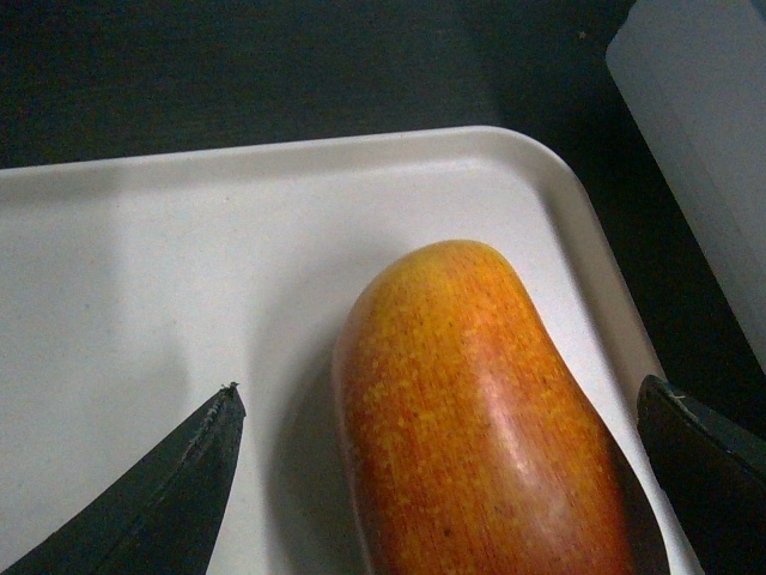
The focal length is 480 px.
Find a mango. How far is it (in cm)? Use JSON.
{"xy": [491, 419], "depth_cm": 8.4}
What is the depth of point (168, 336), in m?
0.140
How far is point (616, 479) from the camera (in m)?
0.087
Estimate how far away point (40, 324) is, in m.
0.137
